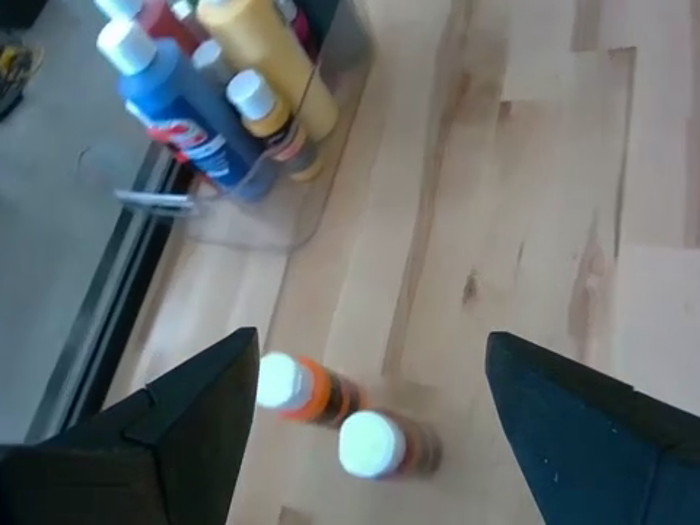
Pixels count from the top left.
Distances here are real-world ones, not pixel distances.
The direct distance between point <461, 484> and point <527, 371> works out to 216 millimetres.
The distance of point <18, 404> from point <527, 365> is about 1905 millimetres.
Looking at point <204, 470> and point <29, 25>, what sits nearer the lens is point <204, 470>.
